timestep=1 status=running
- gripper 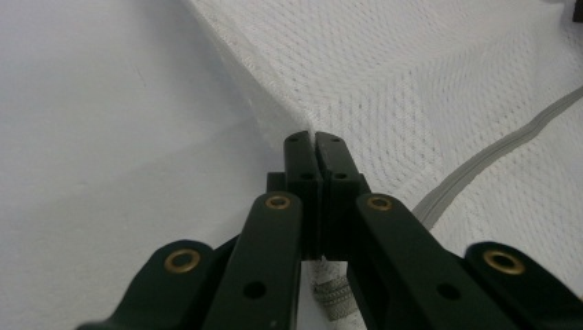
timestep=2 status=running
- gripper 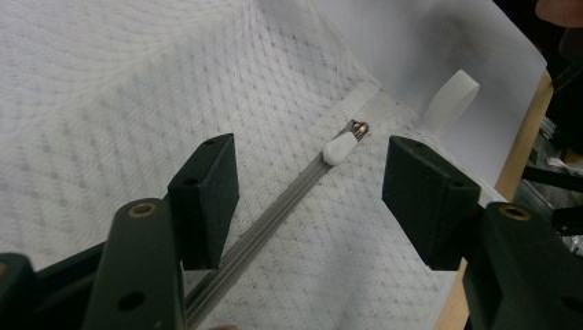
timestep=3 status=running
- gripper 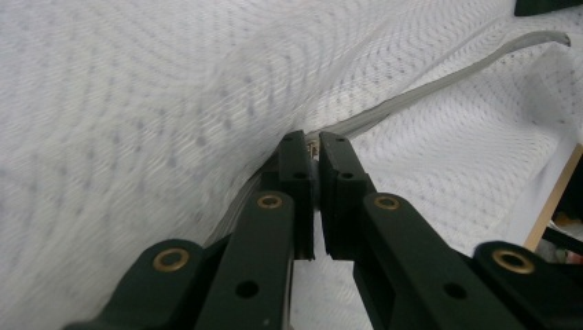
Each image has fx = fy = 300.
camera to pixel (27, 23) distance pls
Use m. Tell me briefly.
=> Roughly 0.09 meters from the viewpoint.
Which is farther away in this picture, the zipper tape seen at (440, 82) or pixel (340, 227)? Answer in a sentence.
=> The zipper tape seen at (440, 82) is further.
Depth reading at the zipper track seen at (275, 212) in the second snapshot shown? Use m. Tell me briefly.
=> Close to 0.13 meters.
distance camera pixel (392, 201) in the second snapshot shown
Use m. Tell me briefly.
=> Depth: 0.11 meters.
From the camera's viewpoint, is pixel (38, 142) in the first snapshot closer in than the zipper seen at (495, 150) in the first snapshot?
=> Yep.
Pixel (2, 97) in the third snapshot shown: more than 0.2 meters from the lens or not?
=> Nope.
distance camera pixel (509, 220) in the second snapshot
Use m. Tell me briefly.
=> Looks like 0.07 meters.
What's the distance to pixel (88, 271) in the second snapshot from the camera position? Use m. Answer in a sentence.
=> Its depth is about 0.07 meters.
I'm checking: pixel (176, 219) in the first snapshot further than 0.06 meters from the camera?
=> Yep.
